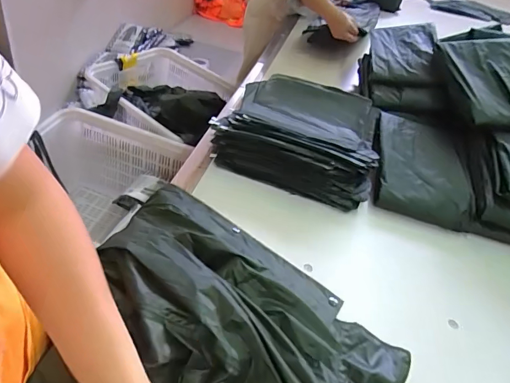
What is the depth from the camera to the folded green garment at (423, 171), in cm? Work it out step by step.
Edge pixels: (381, 112), (467, 229)
Real size parallel to the image plane ≈ 31.7 cm
Size in pixels = √((467 - 381)² + (229 - 112)²) = 145 px
Focal length ≈ 370 px
Distance = focal length × real size / size in pixels = 370 × 31.7 / 145 = 80.9 cm
